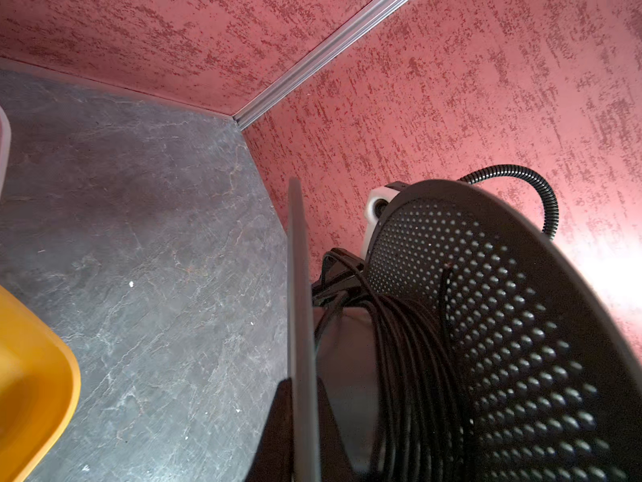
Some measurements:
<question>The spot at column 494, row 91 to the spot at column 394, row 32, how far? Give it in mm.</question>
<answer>253 mm</answer>
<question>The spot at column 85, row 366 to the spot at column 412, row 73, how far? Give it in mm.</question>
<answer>768 mm</answer>
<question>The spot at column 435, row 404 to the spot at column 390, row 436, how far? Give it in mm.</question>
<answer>20 mm</answer>
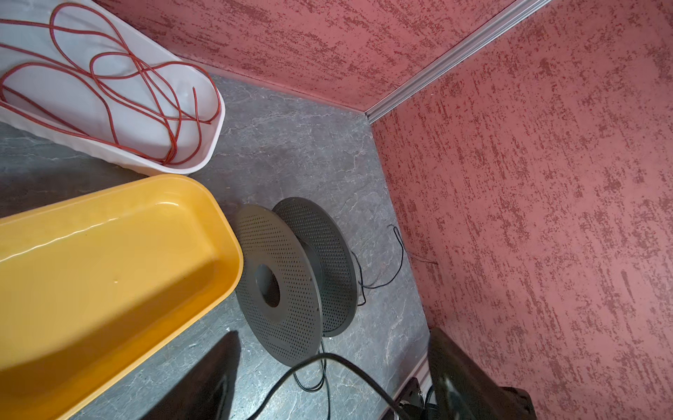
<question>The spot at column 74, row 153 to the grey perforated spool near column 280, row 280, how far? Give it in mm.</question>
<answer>291 mm</answer>
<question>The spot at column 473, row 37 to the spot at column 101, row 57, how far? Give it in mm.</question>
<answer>769 mm</answer>
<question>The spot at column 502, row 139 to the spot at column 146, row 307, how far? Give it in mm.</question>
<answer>798 mm</answer>
